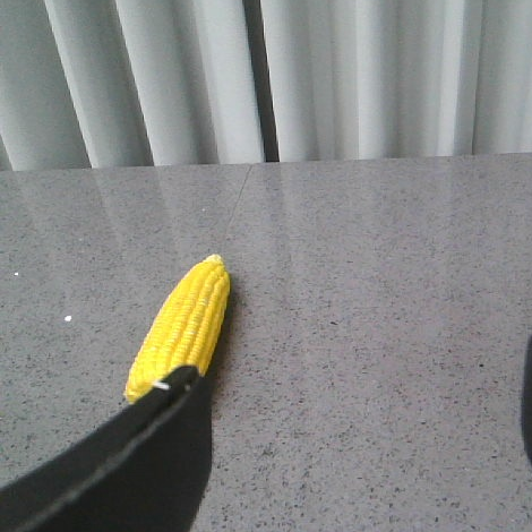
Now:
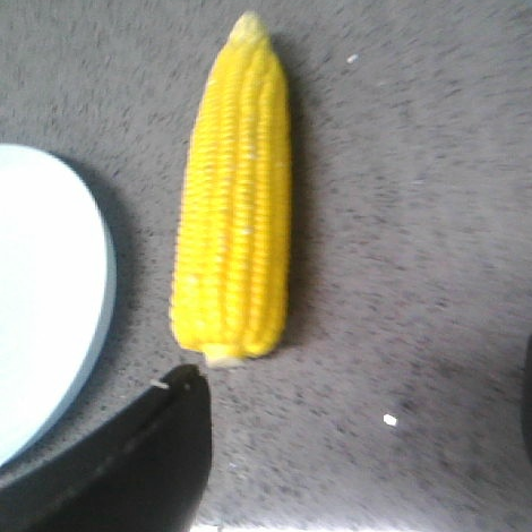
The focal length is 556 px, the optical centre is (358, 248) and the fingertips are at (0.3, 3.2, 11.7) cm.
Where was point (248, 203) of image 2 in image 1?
[197, 322]
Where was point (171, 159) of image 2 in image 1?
[140, 325]
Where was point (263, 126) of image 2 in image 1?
[214, 295]
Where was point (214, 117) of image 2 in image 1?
[186, 285]
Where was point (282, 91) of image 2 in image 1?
[227, 288]
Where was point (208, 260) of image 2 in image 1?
[165, 341]
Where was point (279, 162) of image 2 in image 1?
[217, 314]
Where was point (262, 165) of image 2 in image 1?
[208, 310]
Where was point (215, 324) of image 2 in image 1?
[161, 370]
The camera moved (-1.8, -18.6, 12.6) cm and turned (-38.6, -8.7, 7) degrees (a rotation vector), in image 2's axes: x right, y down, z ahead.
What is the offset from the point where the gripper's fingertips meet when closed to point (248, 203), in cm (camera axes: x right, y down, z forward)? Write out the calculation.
In image 1: (197, 322)
Lens distortion: small
With the camera's turn undone = (197, 322) rotated by (38.6, 8.7, -7) degrees = (258, -64)
Shift in y = -64 - 203 = -267 px
Pixels from centre = -64 - 248 = -312 px
Depth = (focal length * move down - pixels from centre * move ahead) / shift = (556 * (-18.6) - (-312) * 12.6) / (-267) = (-10341.6 - (-3931.2)) / (-267) = -6410.4 / (-267) = 24.0 cm
Right of the camera = (x - centre x) * depth / focal length = (248 - 358) * 24.0 / 556 = -4.7 cm
Down from the camera = (y - centre y) * depth / focal length = (203 - 248) * 24.0 / 556 = -1.9 cm
Offset = (right, down, depth) - fingertips = (-4.7, -1.9, 24.0) - (0.3, 3.2, 11.7) = (-5.0, -5.1, 12.3) cm
If I closed now, would that point be between the fingertips? no
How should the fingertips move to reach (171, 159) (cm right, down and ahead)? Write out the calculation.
In image 1: (140, 325)
Lens distortion: small
With the camera's turn undone = (140, 325) rotated by (38.6, 8.7, -7) degrees = (200, -50)
Shift in y = -50 - 159 = -209 px
Pixels from centre = -50 - 248 = -298 px
Depth = (focal length * move down - pixels from centre * move ahead) / shift = (556 * (-18.6) - (-298) * 12.6) / (-209) = (-10341.6 - (-3754.8)) / (-209) = -6586.8 / (-209) = 31.5 cm
Right of the camera = (x - centre x) * depth / focal length = (171 - 358) * 31.5 / 556 = -10.6 cm
Down from the camera = (y - centre y) * depth / focal length = (159 - 248) * 31.5 / 556 = -5.0 cm
Offset = (right, down, depth) - fingertips = (-10.6, -5.0, 31.5) - (0.3, 3.2, 11.7) = (-10.9, -8.2, 19.8) cm
If I closed now, would that point be between the fingertips? no
